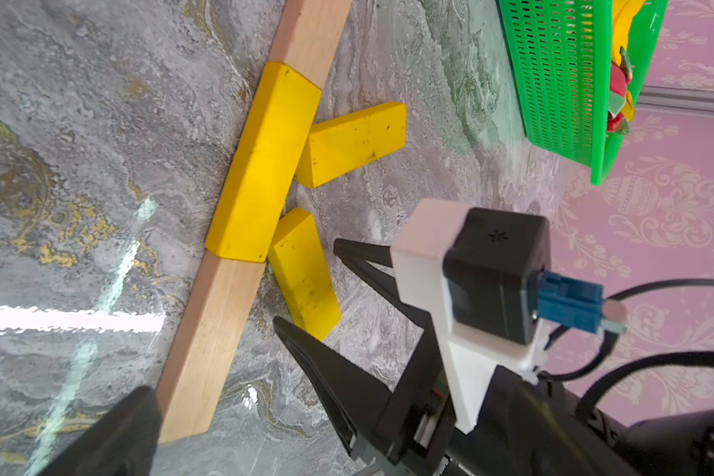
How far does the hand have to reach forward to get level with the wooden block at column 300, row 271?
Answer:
Around 111 mm to go.
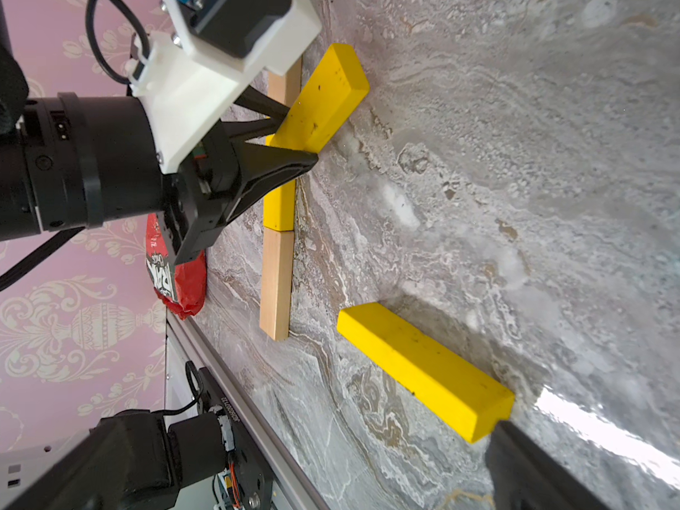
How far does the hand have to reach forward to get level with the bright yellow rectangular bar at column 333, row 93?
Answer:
Around 157 mm to go.
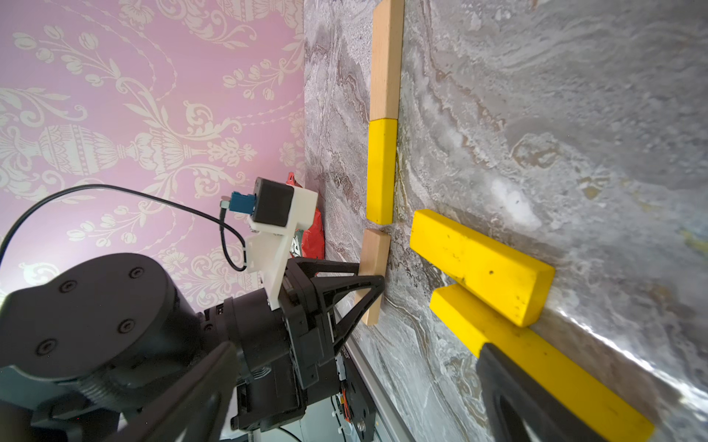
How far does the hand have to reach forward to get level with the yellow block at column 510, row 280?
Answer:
Around 36 mm to go.
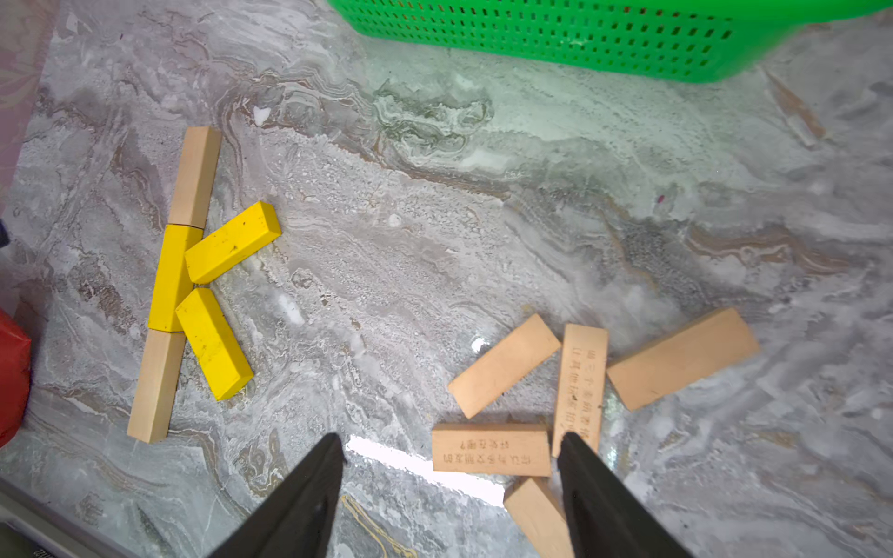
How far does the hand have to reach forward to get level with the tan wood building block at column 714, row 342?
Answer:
Around 77 mm to go.
